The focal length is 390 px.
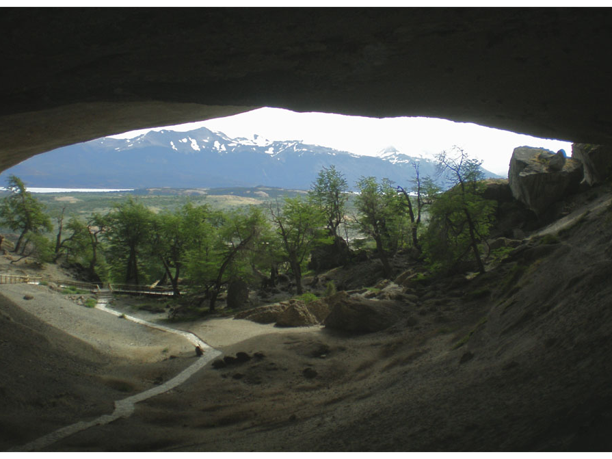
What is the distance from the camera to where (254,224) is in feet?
118

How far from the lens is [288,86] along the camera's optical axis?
7925mm

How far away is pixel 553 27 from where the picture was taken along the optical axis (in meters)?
6.02

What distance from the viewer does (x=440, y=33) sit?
6.38 m

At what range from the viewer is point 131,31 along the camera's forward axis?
6.34 meters

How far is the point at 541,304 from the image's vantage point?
1126 cm

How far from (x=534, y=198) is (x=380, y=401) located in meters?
32.3

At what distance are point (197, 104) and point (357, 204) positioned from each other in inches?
1364

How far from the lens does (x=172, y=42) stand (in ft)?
21.7

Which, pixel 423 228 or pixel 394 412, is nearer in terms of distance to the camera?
pixel 394 412

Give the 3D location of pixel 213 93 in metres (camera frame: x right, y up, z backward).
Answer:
(-1.93, 2.82, -8.19)

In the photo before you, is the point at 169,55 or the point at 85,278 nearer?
the point at 169,55

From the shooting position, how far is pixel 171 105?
8763 millimetres

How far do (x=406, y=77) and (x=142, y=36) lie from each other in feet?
15.5

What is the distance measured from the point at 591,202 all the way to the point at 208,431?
32.1 meters

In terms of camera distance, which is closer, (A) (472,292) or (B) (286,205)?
(A) (472,292)

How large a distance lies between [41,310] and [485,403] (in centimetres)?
2576

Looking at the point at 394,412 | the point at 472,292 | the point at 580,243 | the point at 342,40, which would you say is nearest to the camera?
the point at 342,40

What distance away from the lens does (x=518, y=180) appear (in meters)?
36.7

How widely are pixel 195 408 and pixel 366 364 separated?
6224 millimetres

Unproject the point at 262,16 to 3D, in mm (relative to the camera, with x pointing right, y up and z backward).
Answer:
(-668, 3319, -6130)

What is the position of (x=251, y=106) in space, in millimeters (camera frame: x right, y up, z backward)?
(-1225, 2797, -8960)

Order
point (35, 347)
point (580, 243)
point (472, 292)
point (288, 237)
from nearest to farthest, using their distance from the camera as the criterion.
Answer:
point (35, 347) < point (580, 243) < point (472, 292) < point (288, 237)
